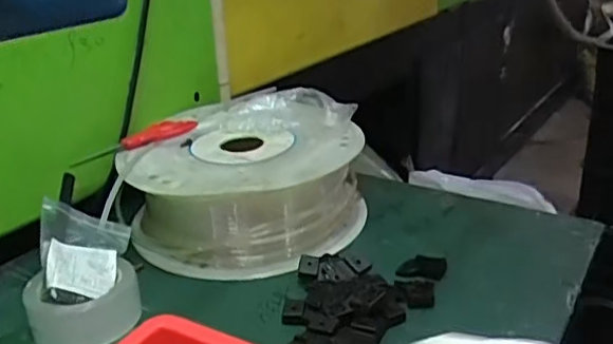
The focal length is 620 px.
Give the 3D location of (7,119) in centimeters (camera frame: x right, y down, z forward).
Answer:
(-35.4, -6.2, 73.1)

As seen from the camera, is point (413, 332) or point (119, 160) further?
point (119, 160)

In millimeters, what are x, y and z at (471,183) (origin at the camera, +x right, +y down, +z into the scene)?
(447, 30, 1667)

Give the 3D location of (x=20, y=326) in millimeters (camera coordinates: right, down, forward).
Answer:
(-286, 155, 618)

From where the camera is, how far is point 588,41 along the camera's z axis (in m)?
2.477

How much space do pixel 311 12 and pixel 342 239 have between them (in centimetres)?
67.0

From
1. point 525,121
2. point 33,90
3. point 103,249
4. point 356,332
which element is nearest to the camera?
point 356,332

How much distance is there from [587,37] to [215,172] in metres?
2.212

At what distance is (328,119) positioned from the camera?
32.08 inches

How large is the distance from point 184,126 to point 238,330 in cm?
30.1

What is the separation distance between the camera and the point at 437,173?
5.624 feet

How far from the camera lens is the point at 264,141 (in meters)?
0.791

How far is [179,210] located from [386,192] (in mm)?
290

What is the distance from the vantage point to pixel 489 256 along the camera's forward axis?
68.0cm

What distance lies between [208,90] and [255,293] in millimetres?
404

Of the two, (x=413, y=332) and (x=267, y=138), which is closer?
(x=413, y=332)

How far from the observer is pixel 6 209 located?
764 millimetres

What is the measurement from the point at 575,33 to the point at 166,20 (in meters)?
1.977

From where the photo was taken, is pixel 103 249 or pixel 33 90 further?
pixel 33 90

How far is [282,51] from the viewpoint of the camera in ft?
4.907

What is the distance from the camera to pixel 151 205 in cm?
75.5

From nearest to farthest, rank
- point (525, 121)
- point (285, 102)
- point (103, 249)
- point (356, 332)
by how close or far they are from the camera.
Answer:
point (356, 332)
point (103, 249)
point (285, 102)
point (525, 121)

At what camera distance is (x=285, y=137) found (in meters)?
0.791
